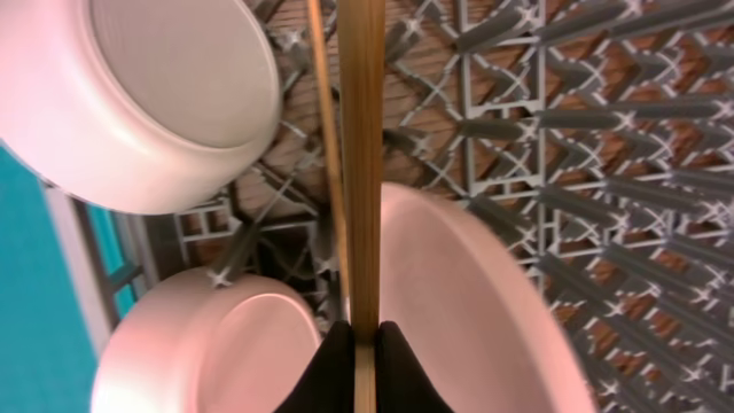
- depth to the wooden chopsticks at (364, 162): 6.7 centimetres
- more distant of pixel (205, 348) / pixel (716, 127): pixel (716, 127)
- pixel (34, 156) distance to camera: 12.9 centimetres
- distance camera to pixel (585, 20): 19.8 centimetres
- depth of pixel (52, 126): 12.3 centimetres
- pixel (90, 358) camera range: 27.2 centimetres
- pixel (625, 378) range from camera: 29.7 centimetres
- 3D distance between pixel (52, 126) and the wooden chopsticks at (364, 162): 11.9 centimetres
